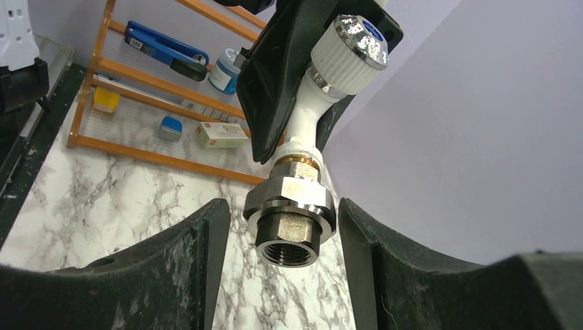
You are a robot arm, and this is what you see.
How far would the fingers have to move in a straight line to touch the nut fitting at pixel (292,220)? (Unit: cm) 2.9 centimeters.
